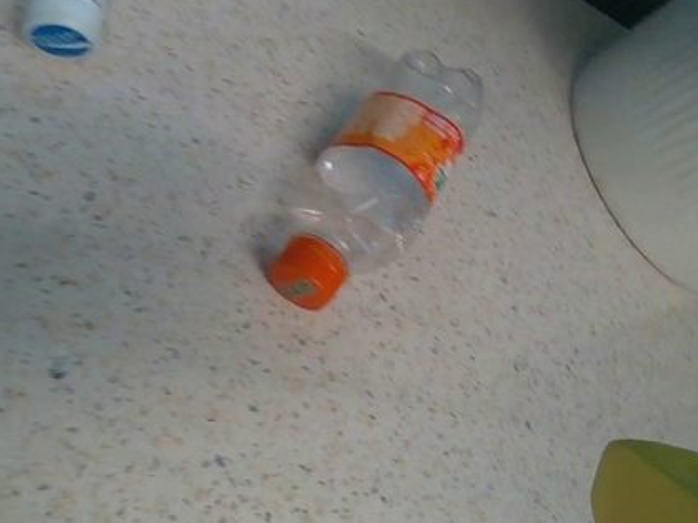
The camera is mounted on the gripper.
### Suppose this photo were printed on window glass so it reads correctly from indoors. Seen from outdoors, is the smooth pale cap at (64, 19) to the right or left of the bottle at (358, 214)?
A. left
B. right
B. right

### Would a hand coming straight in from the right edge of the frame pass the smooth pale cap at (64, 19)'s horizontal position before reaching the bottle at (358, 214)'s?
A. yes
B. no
B. no

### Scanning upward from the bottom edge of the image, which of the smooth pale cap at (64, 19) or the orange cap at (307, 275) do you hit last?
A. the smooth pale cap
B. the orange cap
A. the smooth pale cap

